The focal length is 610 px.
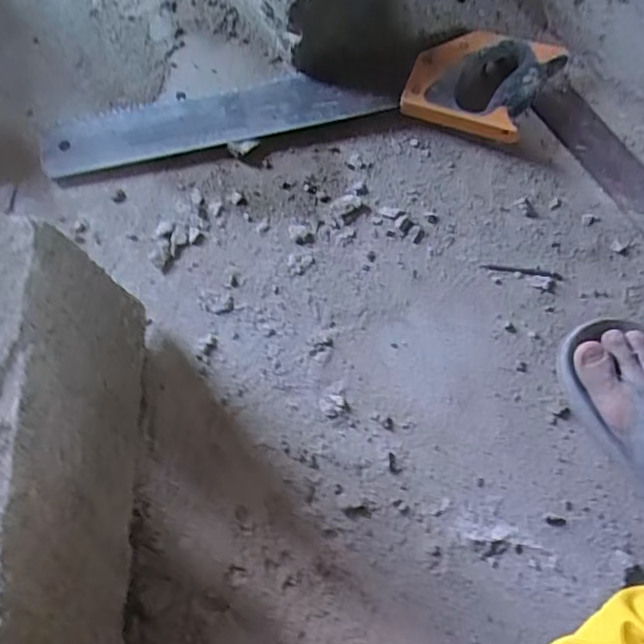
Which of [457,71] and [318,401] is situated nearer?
[318,401]

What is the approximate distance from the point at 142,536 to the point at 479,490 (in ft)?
0.962

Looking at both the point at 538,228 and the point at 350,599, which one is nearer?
the point at 350,599

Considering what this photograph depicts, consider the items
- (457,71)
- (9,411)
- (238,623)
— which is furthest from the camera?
(457,71)

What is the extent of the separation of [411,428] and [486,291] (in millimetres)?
148

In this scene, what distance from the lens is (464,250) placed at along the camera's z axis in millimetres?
583

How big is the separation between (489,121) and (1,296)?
45.2cm

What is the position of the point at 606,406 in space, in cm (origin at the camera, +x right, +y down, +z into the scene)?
(24.7, 7.4, 52.8)

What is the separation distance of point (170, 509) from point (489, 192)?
42.2 centimetres

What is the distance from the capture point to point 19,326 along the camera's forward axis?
34.8cm

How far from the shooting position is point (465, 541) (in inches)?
20.50

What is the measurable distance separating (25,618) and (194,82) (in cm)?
51.1

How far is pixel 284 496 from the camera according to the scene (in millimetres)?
530

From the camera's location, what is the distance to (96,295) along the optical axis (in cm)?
44.3

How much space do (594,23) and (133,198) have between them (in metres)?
0.486

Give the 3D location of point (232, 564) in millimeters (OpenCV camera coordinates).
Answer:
(-76, 206, 516)

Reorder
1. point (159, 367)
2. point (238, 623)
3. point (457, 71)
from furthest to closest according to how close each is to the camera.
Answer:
1. point (457, 71)
2. point (159, 367)
3. point (238, 623)

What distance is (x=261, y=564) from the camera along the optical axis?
51.6 cm

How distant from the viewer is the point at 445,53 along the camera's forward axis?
0.617m

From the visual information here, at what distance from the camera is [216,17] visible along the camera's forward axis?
0.661 metres

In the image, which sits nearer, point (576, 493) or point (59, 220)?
point (576, 493)

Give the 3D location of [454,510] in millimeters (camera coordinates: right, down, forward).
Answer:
(115, 163, 527)

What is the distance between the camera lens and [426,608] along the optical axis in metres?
0.508
